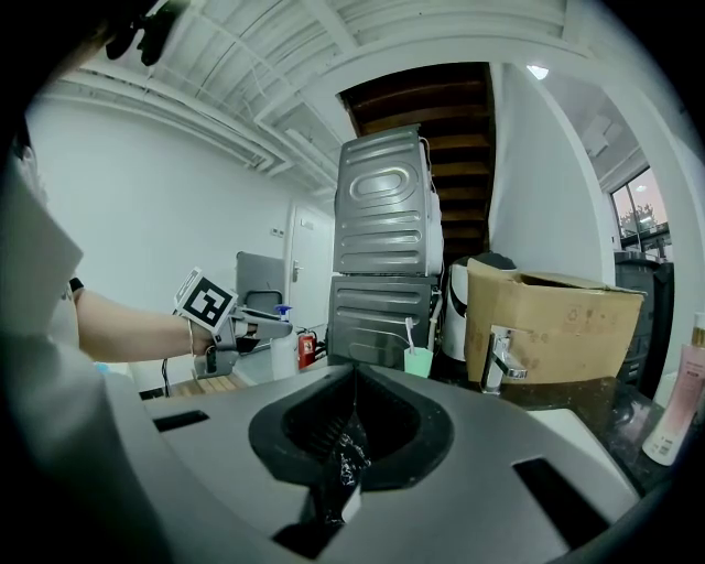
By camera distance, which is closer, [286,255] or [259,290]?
[259,290]

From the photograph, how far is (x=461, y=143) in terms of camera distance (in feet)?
3.62

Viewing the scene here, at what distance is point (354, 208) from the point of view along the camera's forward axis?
82.5cm

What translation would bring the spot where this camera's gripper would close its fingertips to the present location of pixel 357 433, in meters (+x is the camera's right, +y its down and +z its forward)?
(0.011, 0.202, 0.118)

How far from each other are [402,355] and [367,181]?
88.3cm

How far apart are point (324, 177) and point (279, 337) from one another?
8.192ft

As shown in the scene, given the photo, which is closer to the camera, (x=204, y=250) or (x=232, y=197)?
(x=204, y=250)

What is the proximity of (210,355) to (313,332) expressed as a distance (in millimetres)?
1076

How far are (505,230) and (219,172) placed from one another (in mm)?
3186

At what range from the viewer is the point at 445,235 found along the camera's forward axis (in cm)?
202.6

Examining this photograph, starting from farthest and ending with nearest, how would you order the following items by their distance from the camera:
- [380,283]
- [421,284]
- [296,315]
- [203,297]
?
[296,315], [380,283], [421,284], [203,297]

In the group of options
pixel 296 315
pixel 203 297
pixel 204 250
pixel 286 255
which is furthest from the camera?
pixel 296 315

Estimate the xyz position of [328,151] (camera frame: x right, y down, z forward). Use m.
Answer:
(-0.342, -1.705, 1.812)

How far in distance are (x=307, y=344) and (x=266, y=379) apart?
588 mm

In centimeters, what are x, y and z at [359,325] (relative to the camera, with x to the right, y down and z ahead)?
(2.2, 21.0, 80.3)

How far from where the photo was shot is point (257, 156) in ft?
5.15

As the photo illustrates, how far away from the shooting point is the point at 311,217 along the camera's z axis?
2711mm

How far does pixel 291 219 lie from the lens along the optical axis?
2.33 metres

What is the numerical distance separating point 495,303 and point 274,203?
2.56m

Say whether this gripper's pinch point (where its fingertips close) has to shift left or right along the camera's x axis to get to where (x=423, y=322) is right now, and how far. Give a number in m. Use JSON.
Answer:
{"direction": "right", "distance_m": 0.299}

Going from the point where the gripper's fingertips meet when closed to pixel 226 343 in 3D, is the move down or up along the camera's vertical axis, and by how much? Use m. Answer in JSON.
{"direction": "down", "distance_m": 0.037}

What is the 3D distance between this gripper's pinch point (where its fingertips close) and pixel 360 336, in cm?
72.5

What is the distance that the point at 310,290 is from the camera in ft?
9.10

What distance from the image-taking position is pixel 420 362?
0.35m

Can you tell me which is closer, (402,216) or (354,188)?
(402,216)

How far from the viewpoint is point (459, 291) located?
1.20 m

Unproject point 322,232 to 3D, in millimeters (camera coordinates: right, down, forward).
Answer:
(-611, -926, 2974)
